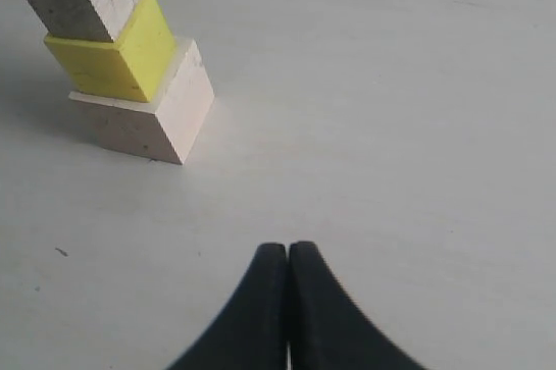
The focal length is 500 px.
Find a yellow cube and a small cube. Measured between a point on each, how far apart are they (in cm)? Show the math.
Yellow cube: at (124, 68), depth ~ 35.7 cm
Small cube: at (158, 129), depth ~ 40.5 cm
Offset across the image ~ 4.4 cm
Depth offset = 40.5 - 35.7 = 4.8 cm
Total distance = sqrt(offset across the image**2 + depth offset**2) = sqrt(4.4**2 + 4.8**2) = 6.5 cm
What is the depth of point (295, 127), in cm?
46.0
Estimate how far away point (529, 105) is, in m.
0.442
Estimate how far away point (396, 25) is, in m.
0.515
